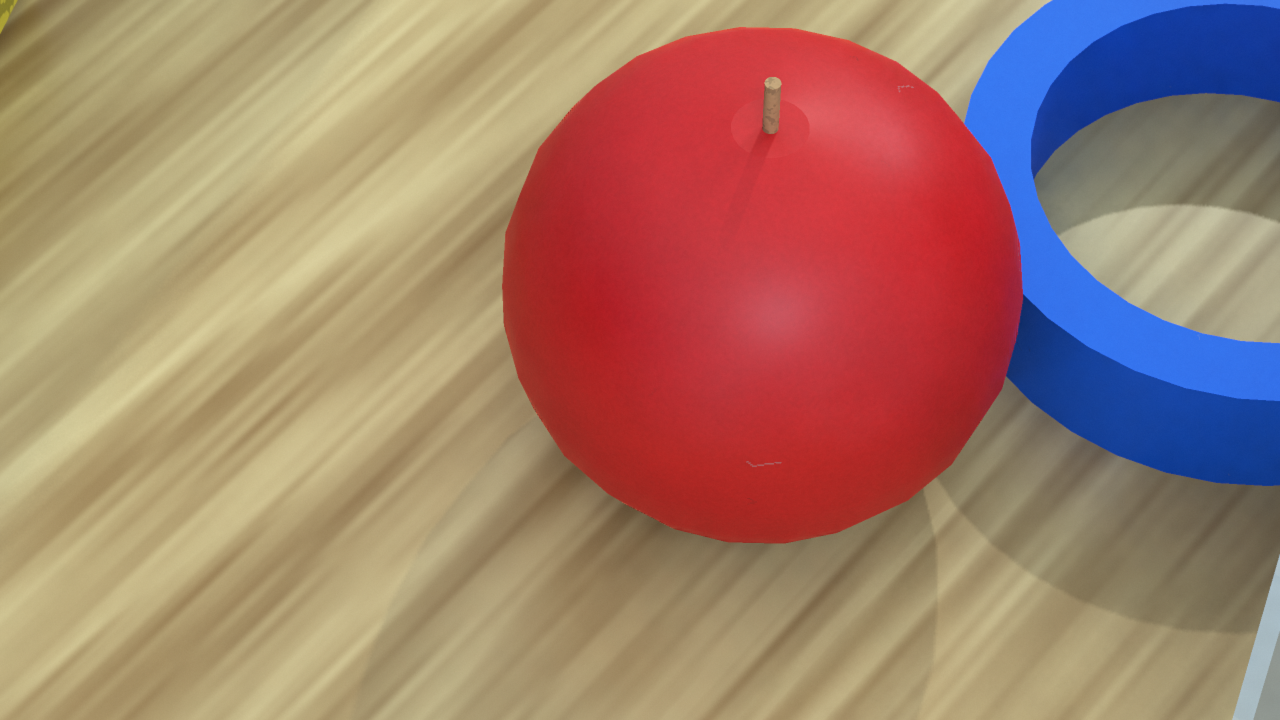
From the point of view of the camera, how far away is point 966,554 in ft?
1.815

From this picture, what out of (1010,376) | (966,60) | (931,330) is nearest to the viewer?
(931,330)

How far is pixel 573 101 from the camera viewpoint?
2.009ft

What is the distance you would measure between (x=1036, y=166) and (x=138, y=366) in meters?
0.163

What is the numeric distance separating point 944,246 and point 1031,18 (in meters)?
0.099

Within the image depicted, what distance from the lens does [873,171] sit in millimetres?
505

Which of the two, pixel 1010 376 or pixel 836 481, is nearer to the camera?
pixel 836 481

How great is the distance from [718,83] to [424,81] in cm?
11.4

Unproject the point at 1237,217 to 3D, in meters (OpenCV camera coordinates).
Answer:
(0.107, -0.025, 0.597)

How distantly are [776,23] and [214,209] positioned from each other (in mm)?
111

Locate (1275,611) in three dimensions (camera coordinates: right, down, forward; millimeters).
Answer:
(87, 34, 456)

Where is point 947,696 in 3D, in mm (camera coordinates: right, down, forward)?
(49, 54, 537)

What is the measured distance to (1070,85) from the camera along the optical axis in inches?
23.37

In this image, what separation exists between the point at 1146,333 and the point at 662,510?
89mm

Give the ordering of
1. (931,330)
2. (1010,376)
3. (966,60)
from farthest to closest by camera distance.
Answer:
(966,60)
(1010,376)
(931,330)

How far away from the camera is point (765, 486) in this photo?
1.676 feet

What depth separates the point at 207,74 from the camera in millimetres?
616

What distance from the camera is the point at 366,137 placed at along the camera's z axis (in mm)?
607

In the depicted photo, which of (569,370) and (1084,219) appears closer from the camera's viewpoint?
(569,370)

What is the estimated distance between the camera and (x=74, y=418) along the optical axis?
0.569 meters

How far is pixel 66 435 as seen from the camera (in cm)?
56.7
